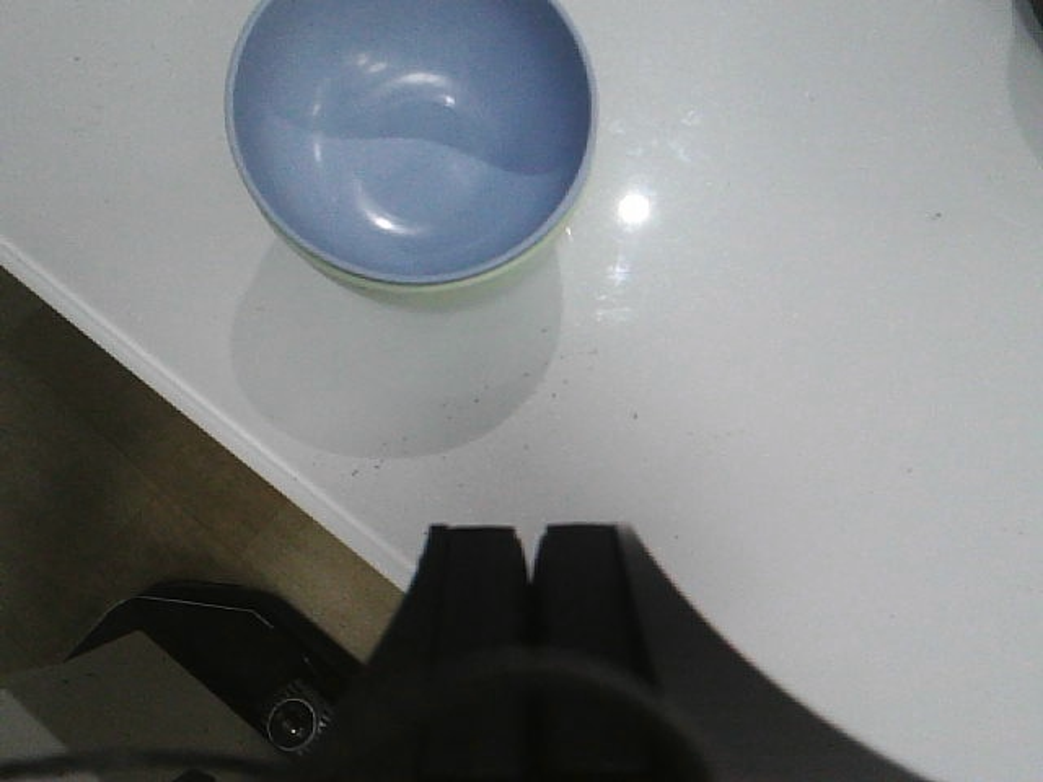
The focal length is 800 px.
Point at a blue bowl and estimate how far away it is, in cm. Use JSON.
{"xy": [411, 137], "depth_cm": 35.0}
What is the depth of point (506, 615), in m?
0.092
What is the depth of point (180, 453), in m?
1.072
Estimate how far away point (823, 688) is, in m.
0.295
